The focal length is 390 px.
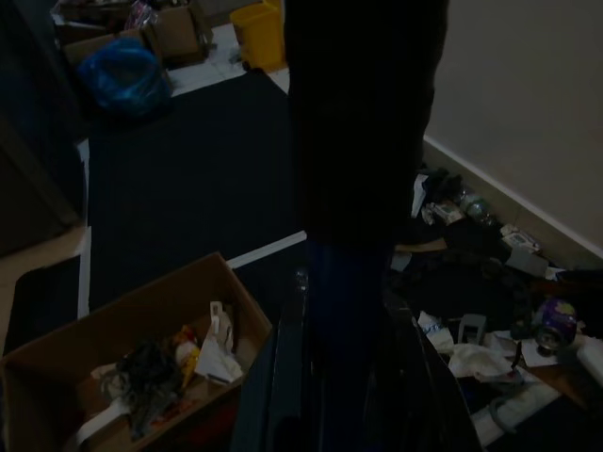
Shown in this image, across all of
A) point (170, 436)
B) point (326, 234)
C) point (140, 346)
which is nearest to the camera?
point (326, 234)

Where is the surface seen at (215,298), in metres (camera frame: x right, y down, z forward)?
(-0.205, 0.167, 0.889)

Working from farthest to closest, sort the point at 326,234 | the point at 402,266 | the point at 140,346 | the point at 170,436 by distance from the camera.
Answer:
the point at 402,266, the point at 140,346, the point at 170,436, the point at 326,234

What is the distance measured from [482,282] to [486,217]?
0.683 ft

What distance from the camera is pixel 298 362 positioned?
0.07m

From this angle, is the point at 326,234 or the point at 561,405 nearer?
the point at 326,234

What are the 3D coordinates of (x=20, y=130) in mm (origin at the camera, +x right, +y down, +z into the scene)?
(-775, -261, 1043)

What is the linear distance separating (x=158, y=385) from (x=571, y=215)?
0.94 meters

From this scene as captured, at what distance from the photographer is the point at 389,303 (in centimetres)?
8.5

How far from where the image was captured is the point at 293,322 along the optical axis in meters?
0.08

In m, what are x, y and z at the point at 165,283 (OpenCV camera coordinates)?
(-0.292, 0.122, 0.809)

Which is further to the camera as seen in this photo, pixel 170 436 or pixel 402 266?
pixel 402 266

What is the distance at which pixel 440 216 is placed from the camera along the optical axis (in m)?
1.05

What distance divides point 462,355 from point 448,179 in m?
0.49

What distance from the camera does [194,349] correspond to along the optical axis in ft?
2.68

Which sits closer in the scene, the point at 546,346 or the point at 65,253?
the point at 546,346

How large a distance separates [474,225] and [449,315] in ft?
0.99

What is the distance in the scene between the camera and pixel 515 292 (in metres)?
0.83

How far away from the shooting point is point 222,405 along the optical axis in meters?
0.63

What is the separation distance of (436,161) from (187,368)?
899 mm

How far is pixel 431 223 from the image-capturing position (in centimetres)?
105.1

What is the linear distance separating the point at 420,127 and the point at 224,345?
827mm

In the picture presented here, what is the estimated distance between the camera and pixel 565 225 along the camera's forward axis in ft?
2.81
